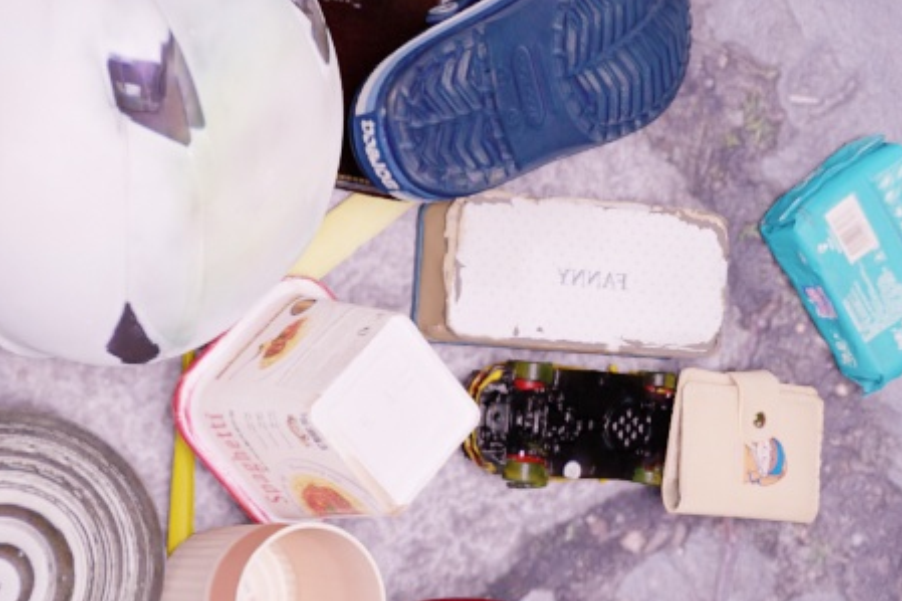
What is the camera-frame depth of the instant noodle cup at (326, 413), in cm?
94.8
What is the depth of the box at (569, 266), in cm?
102.9
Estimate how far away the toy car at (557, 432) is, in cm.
104.4
